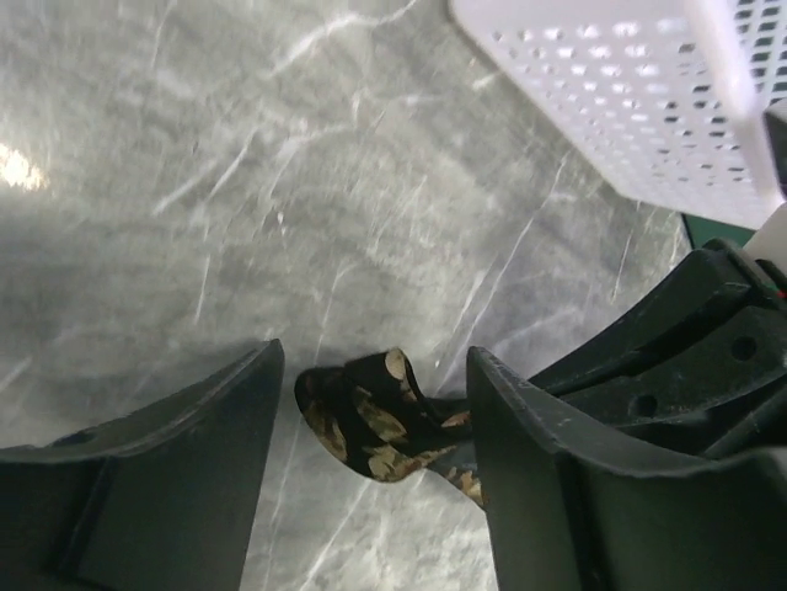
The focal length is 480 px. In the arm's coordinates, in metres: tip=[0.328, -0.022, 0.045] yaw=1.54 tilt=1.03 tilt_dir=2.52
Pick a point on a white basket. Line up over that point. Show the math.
White basket: pixel (616, 68)
Going straight down, the gripper lands at: (310, 340)
Offset right in the image ≈ 0.083 m
Offset up in the image ≈ 0.099 m
Image right, in the arm's axes = (cos(yaw), sin(yaw)) = (cos(1.54), sin(1.54)) = (0.031, 1.000)
Image up, in the arm's axes = (-sin(yaw), cos(yaw)) = (-1.000, 0.031)
Move = offset right × image right + offset up × image up = 0.083 × (0.031, 1.000) + 0.099 × (-1.000, 0.031) = (-0.096, 0.086) m
Target = tip + move = (0.328, -0.022) + (-0.096, 0.086) = (0.232, 0.064) m
Length of the move = √((-0.096)² + 0.086²) = 0.129 m
Lined up before moving (within 0.02 m)? 0.129 ≥ 0.02, so no
